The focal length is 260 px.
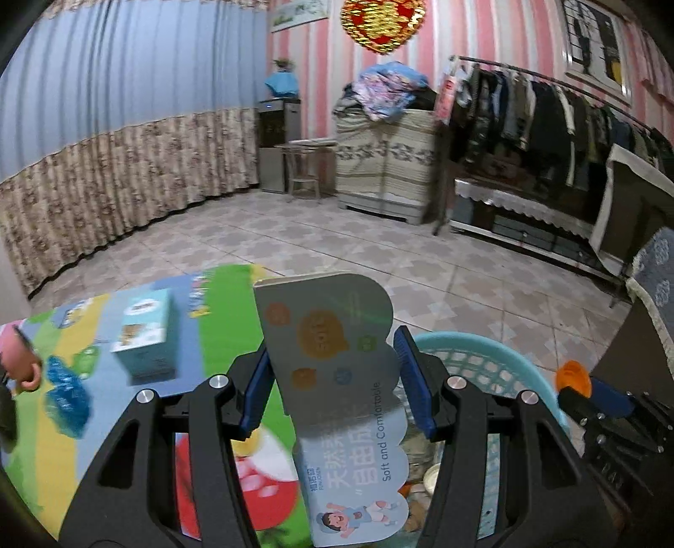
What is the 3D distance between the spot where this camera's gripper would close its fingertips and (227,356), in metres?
0.193

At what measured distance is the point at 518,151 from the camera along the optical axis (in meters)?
1.389

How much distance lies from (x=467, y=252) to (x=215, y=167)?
2.438 m

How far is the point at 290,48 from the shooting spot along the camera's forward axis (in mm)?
2080

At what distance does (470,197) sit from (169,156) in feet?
8.413

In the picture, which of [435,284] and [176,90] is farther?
[176,90]

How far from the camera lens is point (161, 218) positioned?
209.6cm

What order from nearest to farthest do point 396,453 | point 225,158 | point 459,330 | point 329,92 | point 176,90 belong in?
point 396,453
point 459,330
point 176,90
point 329,92
point 225,158

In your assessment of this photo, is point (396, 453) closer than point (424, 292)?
Yes

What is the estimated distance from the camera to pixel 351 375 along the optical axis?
9.5 centimetres

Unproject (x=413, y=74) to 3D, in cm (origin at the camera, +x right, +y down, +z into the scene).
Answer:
(59.2, -148.4, 153.1)

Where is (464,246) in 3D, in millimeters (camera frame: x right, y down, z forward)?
(862, -144, 1611)

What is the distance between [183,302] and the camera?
33.6 centimetres

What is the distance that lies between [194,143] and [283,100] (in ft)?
3.185

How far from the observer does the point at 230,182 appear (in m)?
2.562

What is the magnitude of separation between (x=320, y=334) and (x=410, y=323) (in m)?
0.988

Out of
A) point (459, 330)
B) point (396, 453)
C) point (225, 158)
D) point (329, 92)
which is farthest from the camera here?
point (225, 158)

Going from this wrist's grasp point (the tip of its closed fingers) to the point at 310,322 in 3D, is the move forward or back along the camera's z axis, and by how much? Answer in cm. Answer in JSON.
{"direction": "back", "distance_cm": 3.9}

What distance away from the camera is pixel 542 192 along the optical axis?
4.873ft

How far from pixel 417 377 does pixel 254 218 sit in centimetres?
208.0

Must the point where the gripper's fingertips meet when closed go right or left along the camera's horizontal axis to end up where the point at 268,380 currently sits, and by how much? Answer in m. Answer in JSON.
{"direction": "left", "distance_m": 0.025}

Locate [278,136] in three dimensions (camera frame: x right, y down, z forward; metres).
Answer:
(-0.597, -1.356, 2.408)

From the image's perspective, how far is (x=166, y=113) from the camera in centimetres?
166.9

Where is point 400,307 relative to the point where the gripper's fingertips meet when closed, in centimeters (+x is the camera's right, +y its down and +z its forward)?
(27.6, 13.3, 96.3)

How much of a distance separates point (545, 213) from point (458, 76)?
3.623 feet

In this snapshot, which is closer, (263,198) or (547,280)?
(547,280)

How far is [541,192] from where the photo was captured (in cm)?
151.1
